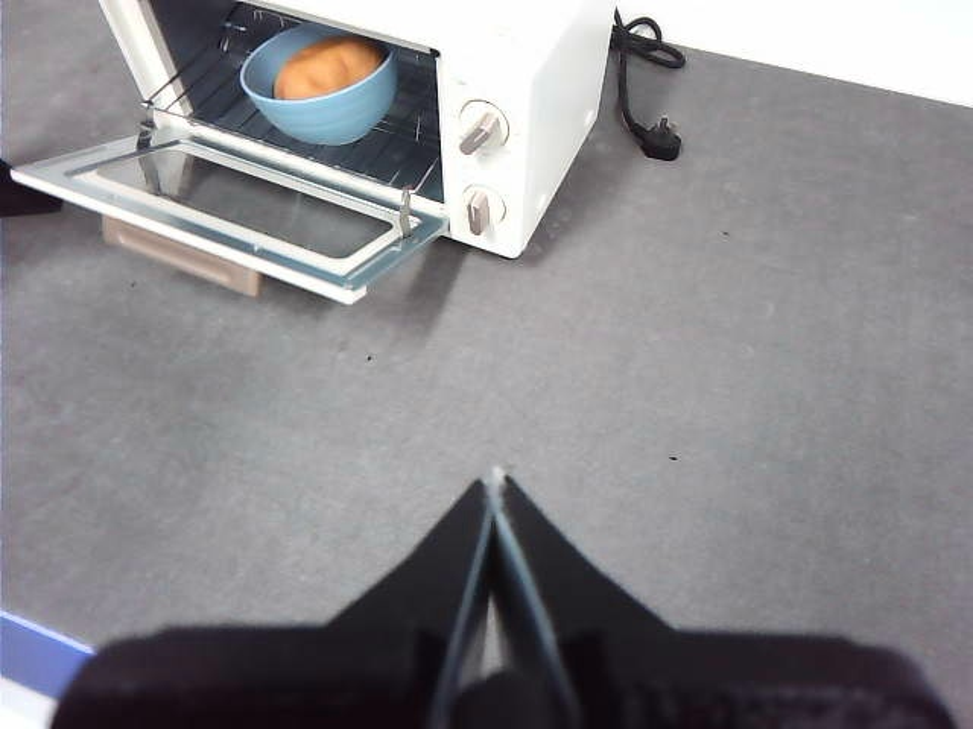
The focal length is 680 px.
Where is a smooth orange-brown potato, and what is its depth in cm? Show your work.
Pixel: (332, 64)
Edges: (274, 88), (375, 46)
Apparent size = sqrt((375 - 274)**2 + (88 - 46)**2) = 109 px
Actual size ~ 8.4 cm
Depth = focal length * actual size / apparent size = 680 * 8.4 / 109 = 52.4 cm
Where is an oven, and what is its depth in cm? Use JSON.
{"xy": [467, 158], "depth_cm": 50.5}
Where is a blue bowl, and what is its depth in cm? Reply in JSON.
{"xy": [339, 117], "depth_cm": 51.3}
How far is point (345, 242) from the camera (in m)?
0.616
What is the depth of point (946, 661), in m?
0.433
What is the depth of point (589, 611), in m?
0.083
